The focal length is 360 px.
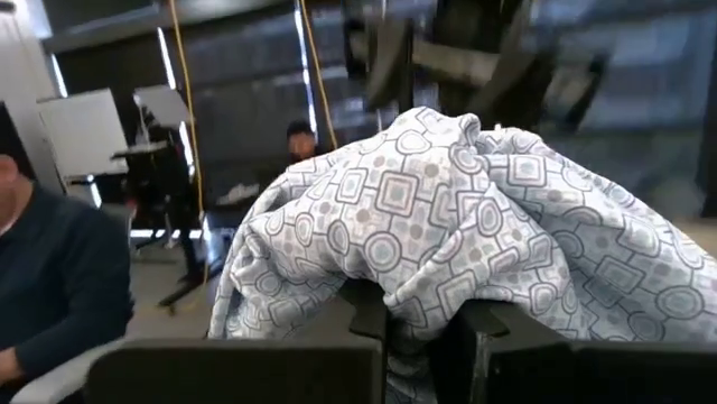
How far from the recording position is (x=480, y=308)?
0.07 metres

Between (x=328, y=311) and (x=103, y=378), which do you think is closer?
(x=103, y=378)

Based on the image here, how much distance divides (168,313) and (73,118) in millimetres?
2320

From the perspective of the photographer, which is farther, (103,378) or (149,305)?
(149,305)

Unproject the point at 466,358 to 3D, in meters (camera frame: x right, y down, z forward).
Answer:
(0.018, 0.025, 0.060)

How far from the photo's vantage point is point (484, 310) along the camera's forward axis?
68mm

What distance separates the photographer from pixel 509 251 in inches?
2.90

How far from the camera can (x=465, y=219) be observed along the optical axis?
0.247 feet

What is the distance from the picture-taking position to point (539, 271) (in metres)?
0.08

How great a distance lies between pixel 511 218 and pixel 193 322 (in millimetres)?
2791

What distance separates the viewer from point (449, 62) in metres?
0.28

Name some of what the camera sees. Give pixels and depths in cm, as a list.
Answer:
- garment [417,305]: 7.1 cm

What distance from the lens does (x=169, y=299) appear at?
2864mm

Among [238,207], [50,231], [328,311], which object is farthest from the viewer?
[238,207]

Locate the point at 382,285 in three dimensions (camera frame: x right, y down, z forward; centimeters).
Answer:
(0.4, 1.7, 7.6)

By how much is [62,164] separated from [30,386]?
3.76 m

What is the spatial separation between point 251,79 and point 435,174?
363.5 cm

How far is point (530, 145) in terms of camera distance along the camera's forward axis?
3.73 inches
